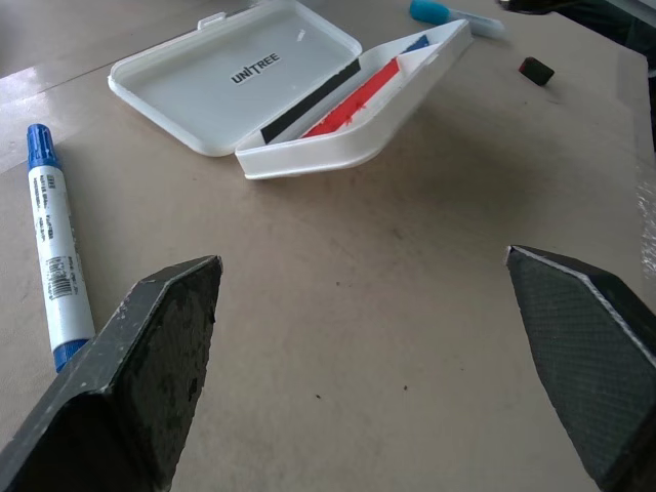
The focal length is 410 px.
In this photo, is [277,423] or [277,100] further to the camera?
[277,100]

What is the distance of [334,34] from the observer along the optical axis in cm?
32.6

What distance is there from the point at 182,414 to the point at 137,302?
23 millimetres

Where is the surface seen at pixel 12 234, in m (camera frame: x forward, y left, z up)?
(0.163, 0.131, 0.005)

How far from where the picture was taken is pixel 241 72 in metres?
0.271

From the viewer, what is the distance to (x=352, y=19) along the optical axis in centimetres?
35.4

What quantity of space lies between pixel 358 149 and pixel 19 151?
0.535 ft

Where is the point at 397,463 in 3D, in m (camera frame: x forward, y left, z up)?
(0.151, -0.025, -0.082)

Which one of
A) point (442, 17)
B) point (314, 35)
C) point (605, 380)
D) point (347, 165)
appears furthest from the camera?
point (442, 17)

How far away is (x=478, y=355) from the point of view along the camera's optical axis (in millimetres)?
189

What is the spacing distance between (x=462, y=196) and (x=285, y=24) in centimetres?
19.9

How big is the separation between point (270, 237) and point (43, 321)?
0.098 metres

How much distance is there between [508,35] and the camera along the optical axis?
449 millimetres

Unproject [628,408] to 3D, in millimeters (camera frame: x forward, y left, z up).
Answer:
(60, -45, -24)

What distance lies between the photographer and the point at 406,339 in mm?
184

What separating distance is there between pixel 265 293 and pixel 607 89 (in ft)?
1.520

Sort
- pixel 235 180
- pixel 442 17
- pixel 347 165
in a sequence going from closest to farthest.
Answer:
1. pixel 347 165
2. pixel 235 180
3. pixel 442 17

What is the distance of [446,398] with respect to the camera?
17.2cm

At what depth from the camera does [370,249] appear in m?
0.211

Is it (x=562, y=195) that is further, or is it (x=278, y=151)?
(x=562, y=195)

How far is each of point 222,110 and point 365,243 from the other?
0.399 ft

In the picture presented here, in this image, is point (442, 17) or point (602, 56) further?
point (602, 56)

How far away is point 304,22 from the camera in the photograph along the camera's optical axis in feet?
1.081
